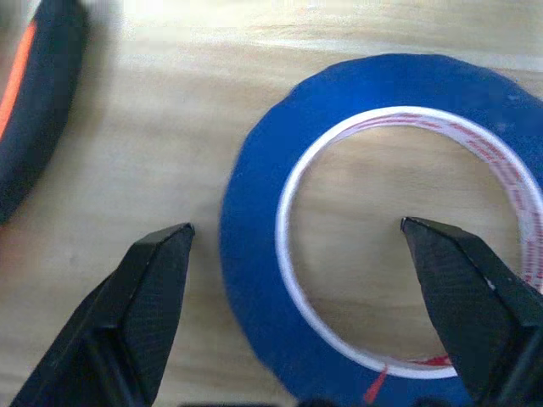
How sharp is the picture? Slightly soft and blurry.
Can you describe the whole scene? A roll of blue tape lies on a light wooden surface, with two dark gripper fingers reaching in from the bottom of the view. Part of a black and orange object shows at the upper left.
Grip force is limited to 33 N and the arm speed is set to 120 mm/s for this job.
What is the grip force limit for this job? The grip force limit is 33 N.
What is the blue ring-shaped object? It is a roll of tape.
How far off is the spot at (149,257) from the blue tape at pixel (255,213)? In inches, please. Tell me briefly. Estimated: 1.5 inches.
